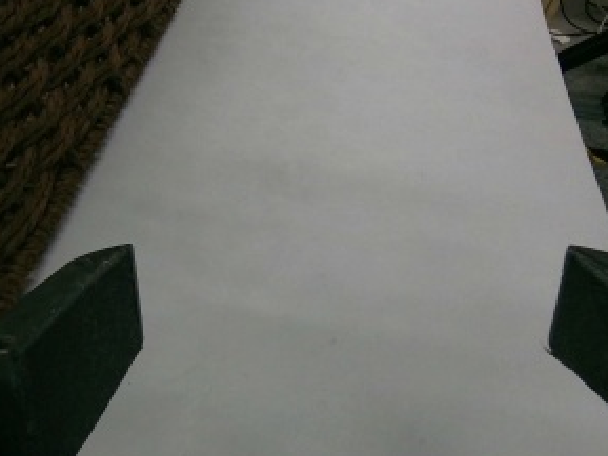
[INFO] the spot at pixel (520, 133) camera range: 221 mm.
[INFO] depth reading for the spot at pixel (468, 406): 142 mm.
[INFO] 3D distance between the spot at pixel (152, 24) and the spot at pixel (167, 389): 184 mm.
[INFO] the spot at pixel (22, 194) depth: 152 mm.
[INFO] d(the spot at pixel (217, 13), the spot at pixel (22, 194)): 166 mm.
